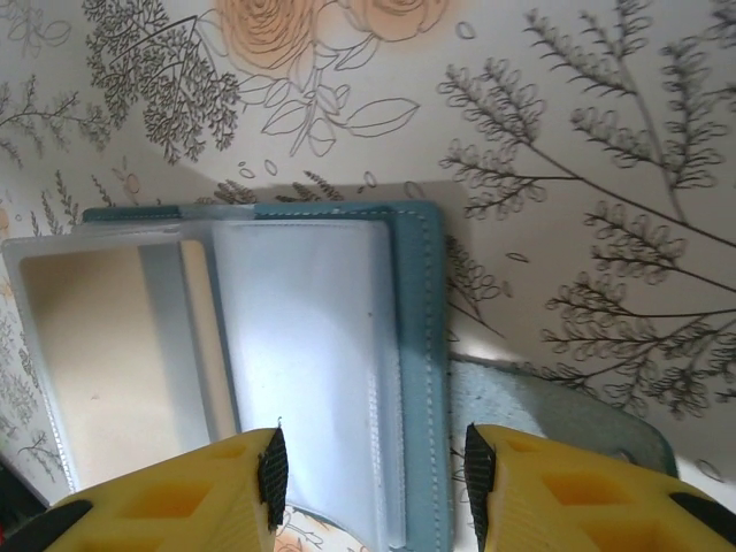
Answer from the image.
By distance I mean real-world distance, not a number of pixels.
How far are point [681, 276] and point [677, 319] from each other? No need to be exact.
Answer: 1cm
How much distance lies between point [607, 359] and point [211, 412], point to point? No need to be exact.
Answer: 12cm
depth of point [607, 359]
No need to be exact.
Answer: 10cm
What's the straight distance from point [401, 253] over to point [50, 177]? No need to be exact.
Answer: 18cm
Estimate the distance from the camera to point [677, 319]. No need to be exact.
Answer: 9cm
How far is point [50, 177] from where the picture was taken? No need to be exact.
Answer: 20cm
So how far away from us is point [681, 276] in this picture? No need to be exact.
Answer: 9cm
